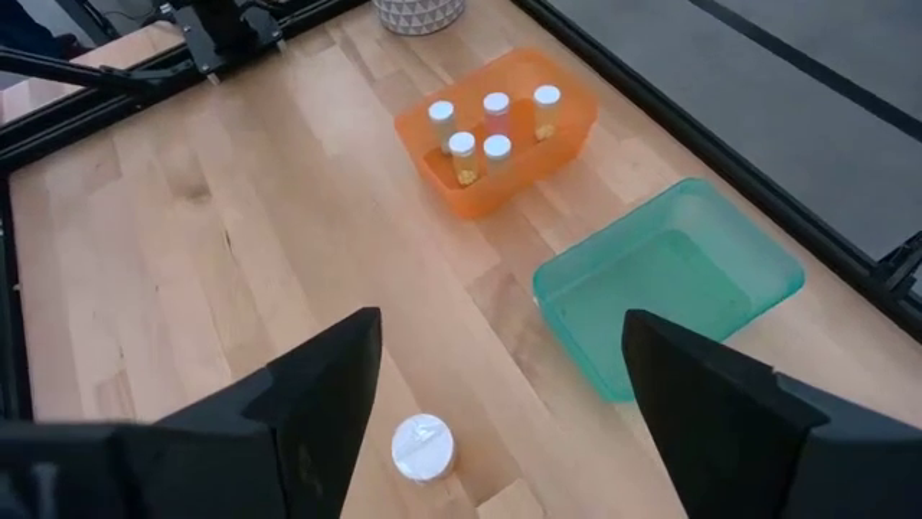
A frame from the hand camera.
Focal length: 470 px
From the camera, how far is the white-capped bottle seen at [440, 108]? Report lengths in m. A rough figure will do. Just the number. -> 0.51
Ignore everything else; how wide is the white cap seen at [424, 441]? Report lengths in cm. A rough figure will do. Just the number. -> 5
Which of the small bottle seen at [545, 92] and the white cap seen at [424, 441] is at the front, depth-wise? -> white cap
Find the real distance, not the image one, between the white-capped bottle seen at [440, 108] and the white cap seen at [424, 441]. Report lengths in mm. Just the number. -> 338
